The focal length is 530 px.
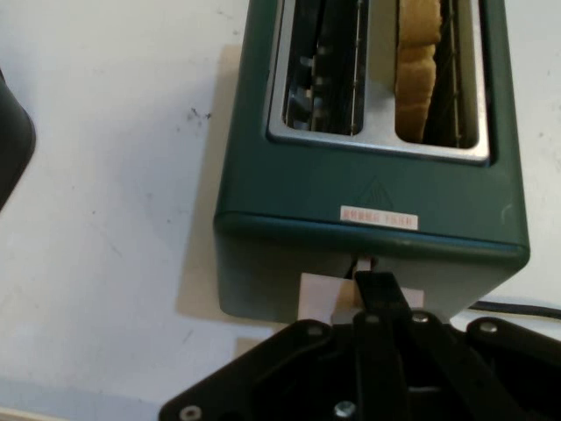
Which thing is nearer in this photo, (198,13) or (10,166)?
(10,166)

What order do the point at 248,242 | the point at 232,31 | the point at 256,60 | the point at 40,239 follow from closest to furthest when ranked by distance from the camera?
the point at 248,242 < the point at 256,60 < the point at 40,239 < the point at 232,31

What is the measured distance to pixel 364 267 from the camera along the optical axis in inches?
8.42

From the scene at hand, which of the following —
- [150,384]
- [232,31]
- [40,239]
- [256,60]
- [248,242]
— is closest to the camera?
[248,242]

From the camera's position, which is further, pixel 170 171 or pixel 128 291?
pixel 170 171

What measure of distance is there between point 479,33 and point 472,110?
0.135ft

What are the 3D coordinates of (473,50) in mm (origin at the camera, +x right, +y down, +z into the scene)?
(87, -72, 242)

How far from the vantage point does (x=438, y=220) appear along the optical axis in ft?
0.676

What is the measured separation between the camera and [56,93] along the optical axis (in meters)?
0.408

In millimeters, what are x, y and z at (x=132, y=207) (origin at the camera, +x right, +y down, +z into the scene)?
(-104, -2, 373)

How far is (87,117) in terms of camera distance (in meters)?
0.401

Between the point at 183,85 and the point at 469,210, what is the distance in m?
0.276

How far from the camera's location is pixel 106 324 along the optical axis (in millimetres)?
338

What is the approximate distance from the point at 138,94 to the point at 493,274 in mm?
301

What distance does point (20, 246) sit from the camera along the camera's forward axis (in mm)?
356

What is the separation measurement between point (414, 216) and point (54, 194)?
0.268 metres

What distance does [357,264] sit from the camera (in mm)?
215

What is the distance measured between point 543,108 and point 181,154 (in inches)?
11.37

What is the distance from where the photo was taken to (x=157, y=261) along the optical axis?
35.7 cm

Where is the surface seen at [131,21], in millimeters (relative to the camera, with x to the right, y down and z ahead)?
(-124, -156, 441)

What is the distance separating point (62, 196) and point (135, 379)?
137 mm

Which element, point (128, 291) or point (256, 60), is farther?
point (128, 291)

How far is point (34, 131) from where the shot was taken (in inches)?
15.45
